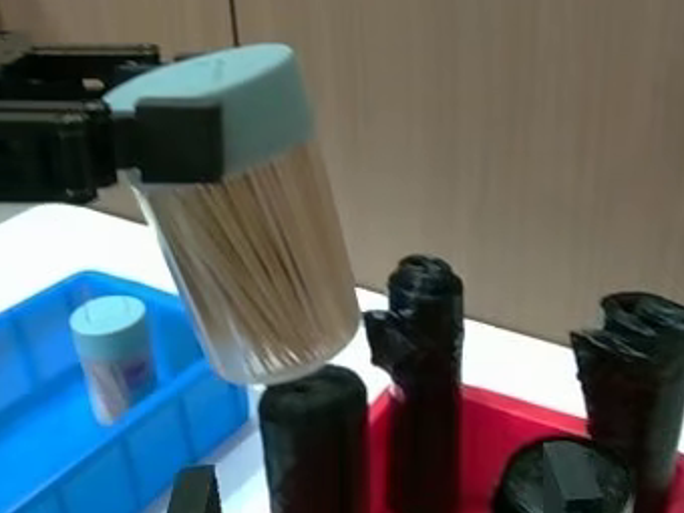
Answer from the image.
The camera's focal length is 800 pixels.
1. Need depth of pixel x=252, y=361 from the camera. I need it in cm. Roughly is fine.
22
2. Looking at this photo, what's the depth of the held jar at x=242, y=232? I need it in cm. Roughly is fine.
20
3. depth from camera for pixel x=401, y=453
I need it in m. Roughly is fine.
0.45
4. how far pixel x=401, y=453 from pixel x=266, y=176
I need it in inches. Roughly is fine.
11
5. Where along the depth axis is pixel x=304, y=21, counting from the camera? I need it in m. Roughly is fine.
0.64
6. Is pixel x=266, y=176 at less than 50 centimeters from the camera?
yes
